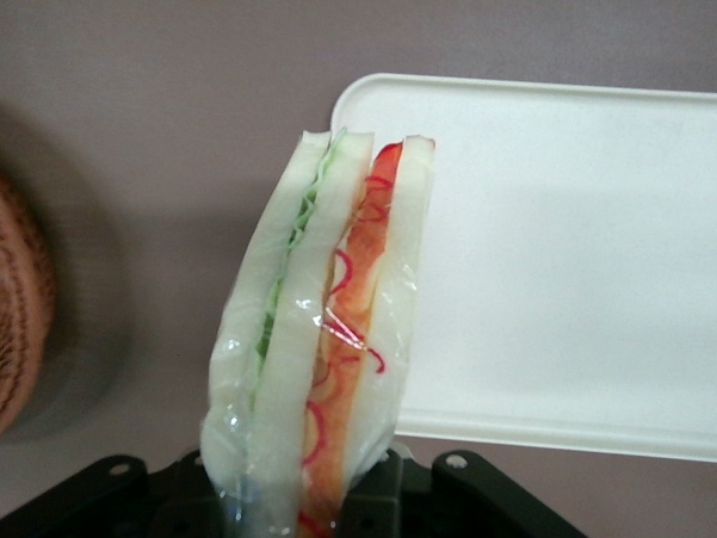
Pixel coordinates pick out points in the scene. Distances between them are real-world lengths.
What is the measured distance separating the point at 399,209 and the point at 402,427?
10.97 inches

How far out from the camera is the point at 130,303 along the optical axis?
36.9 cm

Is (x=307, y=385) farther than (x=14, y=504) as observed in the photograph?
No

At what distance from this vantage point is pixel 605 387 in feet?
1.163

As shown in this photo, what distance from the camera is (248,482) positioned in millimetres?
100

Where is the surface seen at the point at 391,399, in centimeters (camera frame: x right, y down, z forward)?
(0.8, 3.2, 11.2)

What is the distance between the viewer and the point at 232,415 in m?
0.108

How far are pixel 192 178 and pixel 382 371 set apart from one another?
0.276 meters

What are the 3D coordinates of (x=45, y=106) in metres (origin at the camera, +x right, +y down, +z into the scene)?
(-0.227, -0.118, 0.334)

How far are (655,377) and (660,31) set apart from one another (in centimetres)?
24.3

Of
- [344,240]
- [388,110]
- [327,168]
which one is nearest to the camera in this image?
[344,240]

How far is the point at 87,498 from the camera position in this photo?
3.93 inches

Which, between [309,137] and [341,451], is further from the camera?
[309,137]

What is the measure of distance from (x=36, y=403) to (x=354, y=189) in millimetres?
401

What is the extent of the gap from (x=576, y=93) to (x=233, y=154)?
0.239 m

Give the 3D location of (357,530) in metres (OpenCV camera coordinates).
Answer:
(0.000, 0.048, 0.084)

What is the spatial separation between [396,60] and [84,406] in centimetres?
37.9

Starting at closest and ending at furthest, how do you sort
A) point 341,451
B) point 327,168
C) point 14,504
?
1. point 341,451
2. point 327,168
3. point 14,504

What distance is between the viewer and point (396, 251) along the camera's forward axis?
0.130 m

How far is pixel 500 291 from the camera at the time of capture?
0.341 metres

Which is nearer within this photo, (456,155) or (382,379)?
(382,379)

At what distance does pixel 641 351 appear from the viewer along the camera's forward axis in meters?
0.345

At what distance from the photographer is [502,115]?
0.310 metres
